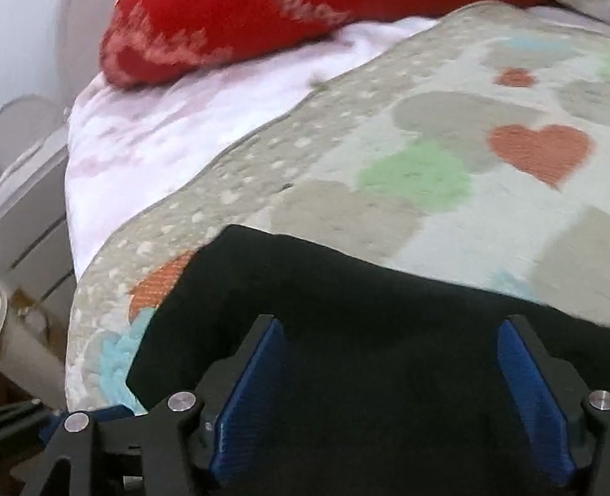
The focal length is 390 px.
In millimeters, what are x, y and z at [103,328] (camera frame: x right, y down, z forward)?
(-173, 68, 295)

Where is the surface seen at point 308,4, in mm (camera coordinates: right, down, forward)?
(-12, -412, 573)

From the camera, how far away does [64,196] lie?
2.881 ft

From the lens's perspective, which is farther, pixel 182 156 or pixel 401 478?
pixel 182 156

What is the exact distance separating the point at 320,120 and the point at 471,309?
295 mm

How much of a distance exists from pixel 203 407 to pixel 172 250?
26.4cm

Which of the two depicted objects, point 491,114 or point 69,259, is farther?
point 69,259

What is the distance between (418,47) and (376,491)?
501mm

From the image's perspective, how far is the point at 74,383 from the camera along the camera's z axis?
0.905 feet

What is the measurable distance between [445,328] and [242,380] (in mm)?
109

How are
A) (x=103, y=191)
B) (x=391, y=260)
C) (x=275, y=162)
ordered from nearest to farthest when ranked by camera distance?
1. (x=391, y=260)
2. (x=275, y=162)
3. (x=103, y=191)

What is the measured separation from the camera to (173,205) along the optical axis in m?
0.373

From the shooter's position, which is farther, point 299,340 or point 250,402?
point 299,340

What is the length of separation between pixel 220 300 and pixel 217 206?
0.167 m

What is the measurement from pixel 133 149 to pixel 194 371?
0.483 meters

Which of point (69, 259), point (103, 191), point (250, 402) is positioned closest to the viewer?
point (250, 402)

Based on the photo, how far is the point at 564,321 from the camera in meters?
0.156

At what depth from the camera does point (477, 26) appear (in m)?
0.458

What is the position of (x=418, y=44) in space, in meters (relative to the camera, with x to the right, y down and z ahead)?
(0.144, -0.277, 0.460)

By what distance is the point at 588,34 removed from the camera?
0.375m

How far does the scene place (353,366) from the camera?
17.8 cm

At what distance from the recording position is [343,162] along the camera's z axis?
345 mm

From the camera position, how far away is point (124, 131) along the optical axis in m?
0.655
